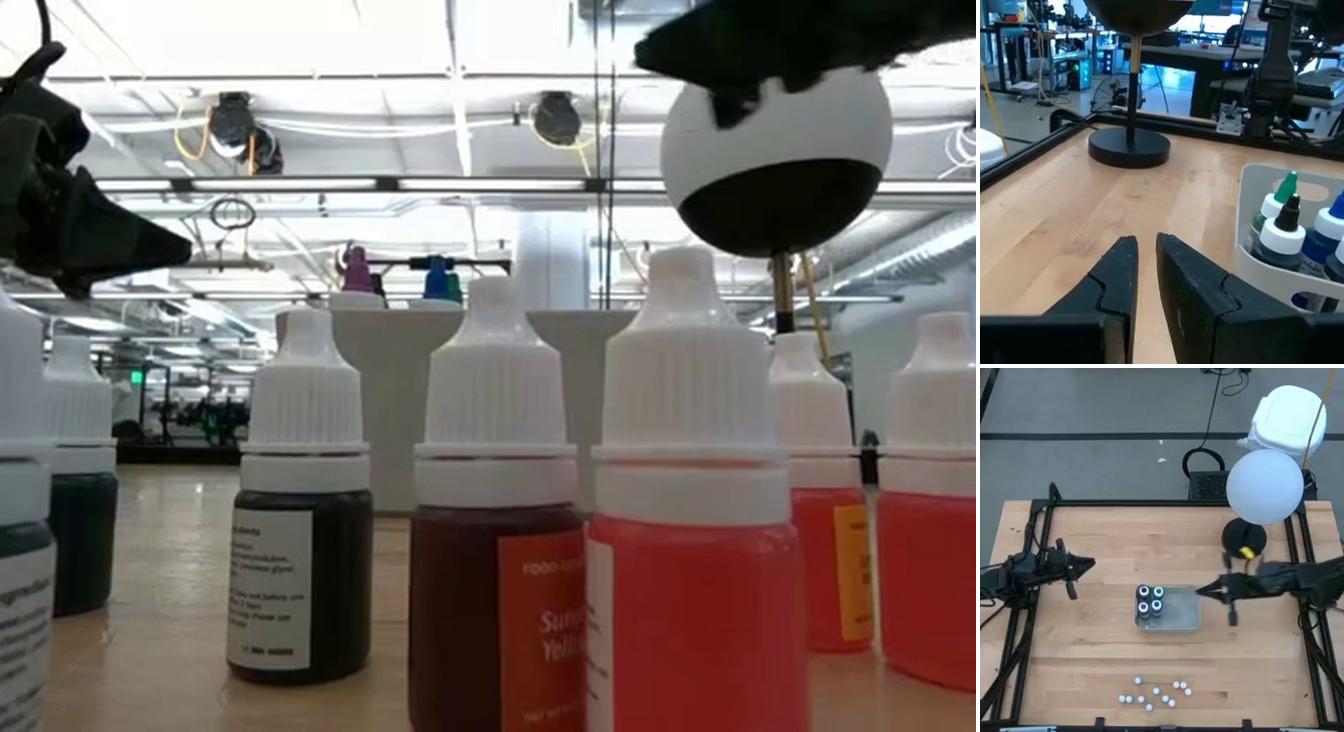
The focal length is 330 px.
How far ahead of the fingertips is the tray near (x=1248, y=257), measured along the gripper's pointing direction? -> ~106 millimetres
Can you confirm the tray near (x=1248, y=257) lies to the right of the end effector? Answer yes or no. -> yes
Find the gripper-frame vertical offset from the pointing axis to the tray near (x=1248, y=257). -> down 73 millimetres
